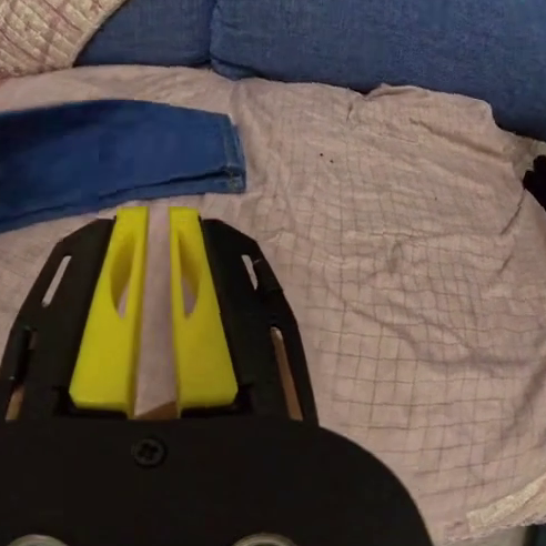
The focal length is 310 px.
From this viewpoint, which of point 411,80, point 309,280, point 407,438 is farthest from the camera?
point 411,80

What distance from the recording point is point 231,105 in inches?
25.79

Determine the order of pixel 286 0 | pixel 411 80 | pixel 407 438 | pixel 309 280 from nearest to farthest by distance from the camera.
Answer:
pixel 407 438 → pixel 309 280 → pixel 286 0 → pixel 411 80

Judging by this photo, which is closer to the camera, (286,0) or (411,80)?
(286,0)

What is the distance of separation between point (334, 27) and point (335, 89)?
159 millimetres

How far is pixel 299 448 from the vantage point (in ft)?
0.186

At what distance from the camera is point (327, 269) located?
0.438m

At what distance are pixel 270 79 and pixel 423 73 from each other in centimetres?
40.2

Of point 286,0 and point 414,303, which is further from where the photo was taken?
point 286,0

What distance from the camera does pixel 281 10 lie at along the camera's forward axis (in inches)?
22.84

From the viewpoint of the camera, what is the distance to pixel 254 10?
0.590 m

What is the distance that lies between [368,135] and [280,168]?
9.62 inches

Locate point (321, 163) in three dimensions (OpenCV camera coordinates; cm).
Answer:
(9.6, -19.6, 56.4)

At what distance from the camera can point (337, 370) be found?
0.365 m

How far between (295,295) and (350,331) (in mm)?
81

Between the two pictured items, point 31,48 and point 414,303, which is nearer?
point 414,303

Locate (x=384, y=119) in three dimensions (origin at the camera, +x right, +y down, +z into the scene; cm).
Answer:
(27.9, -33.7, 66.9)

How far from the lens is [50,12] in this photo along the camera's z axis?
0.545 meters

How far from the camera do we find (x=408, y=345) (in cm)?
38.3

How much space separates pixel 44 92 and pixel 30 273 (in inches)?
27.12

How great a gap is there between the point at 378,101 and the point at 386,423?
0.680 m

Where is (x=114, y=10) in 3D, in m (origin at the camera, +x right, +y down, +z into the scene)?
(-0.386, -0.715, 0.573)

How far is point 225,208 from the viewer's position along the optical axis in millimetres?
474
